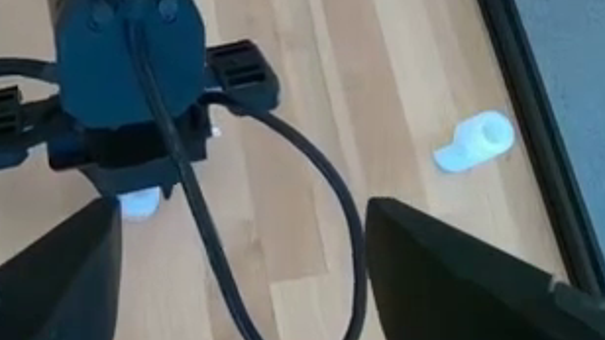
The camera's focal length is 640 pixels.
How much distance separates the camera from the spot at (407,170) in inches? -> 21.2
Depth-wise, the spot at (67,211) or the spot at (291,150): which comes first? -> spot at (67,211)
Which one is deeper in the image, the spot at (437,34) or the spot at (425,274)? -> spot at (437,34)
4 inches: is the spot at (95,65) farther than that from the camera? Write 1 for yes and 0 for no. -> 1
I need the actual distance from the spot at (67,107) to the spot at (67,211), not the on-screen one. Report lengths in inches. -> 8.7
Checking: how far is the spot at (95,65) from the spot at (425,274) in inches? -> 7.1
